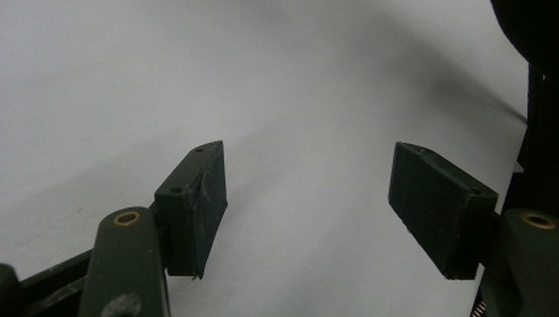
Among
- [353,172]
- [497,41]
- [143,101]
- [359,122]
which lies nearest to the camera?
[143,101]

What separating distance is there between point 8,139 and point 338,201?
161mm

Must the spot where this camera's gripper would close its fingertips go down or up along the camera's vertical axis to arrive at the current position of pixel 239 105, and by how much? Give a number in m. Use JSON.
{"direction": "up", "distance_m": 0.034}

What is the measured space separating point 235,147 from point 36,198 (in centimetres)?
8.9

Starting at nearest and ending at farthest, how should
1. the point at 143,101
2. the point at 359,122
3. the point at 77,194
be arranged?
1. the point at 77,194
2. the point at 143,101
3. the point at 359,122

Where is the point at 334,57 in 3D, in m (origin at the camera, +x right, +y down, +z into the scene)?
(0.043, -0.080, 0.227)

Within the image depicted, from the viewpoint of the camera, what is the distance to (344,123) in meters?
0.201

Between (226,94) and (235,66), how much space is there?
2.3 centimetres

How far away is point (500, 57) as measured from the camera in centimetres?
35.5

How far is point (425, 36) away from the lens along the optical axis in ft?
0.992

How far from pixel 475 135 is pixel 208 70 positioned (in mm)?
244

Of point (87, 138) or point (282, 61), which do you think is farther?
point (282, 61)

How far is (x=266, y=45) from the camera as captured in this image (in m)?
0.202

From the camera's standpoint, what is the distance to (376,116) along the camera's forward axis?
0.218 metres

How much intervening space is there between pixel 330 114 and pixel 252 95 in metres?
0.057

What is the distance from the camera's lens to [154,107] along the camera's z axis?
0.150 metres

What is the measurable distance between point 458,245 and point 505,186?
0.232 m

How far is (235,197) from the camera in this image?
147 mm

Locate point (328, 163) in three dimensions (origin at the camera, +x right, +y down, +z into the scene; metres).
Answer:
(0.031, 0.003, 0.181)

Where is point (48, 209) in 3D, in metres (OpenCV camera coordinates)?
(-0.093, 0.020, 0.114)

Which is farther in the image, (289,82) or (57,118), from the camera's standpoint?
(289,82)

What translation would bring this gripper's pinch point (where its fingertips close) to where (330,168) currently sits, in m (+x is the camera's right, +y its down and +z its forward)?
(0.022, 0.004, 0.068)

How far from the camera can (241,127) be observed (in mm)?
166

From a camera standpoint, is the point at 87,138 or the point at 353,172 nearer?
the point at 87,138

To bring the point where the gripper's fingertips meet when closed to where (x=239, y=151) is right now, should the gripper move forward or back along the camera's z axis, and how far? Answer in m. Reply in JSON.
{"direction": "forward", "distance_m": 0.047}

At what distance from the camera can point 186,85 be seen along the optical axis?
0.163m

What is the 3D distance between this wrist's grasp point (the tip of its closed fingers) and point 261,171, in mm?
52
